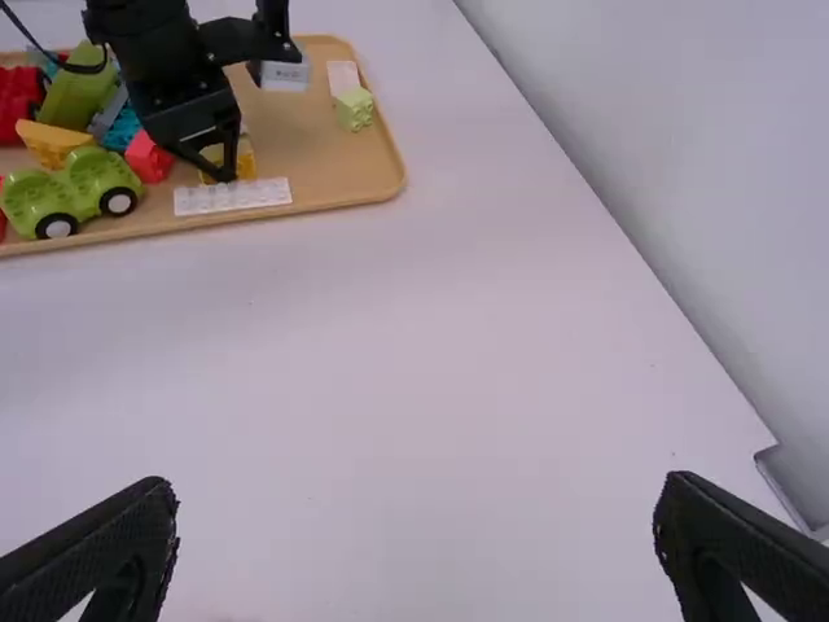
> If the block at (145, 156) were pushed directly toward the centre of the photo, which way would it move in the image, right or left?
Right.
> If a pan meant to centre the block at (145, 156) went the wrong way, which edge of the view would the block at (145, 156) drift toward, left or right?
Left.
